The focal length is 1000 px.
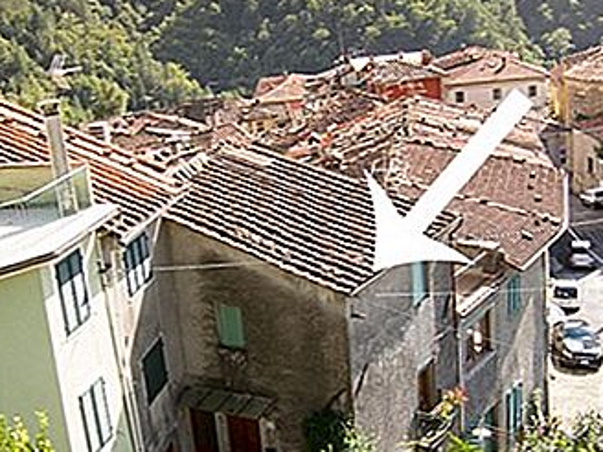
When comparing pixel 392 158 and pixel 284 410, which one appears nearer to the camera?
pixel 284 410

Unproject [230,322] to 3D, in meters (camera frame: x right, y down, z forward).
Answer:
(-1.30, 1.77, 18.27)

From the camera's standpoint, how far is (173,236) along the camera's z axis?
18.2 metres

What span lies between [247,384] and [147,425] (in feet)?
6.62

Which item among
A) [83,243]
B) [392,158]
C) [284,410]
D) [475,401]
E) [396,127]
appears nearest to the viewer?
[83,243]

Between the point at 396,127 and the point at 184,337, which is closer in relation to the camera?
the point at 184,337

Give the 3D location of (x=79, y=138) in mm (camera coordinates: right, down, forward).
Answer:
(-4414, -1733, 20097)

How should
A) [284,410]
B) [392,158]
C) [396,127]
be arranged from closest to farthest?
[284,410], [392,158], [396,127]

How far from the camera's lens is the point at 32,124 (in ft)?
63.7

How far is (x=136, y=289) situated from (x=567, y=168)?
49.8 m

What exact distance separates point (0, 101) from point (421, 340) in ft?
32.1

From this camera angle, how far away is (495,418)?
75.8 feet

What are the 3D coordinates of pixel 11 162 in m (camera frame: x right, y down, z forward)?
(-5.04, -1.10, 17.53)

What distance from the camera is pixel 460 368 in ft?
69.2

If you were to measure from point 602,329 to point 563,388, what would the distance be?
632 cm

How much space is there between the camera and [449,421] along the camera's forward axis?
20.0 m

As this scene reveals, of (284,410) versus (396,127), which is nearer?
(284,410)

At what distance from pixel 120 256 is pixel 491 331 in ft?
31.6

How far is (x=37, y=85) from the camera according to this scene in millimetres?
77977

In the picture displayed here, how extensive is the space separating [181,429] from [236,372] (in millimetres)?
1722

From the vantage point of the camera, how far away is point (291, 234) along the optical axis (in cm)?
1833

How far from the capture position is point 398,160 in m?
26.2

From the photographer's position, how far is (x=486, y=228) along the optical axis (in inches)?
907
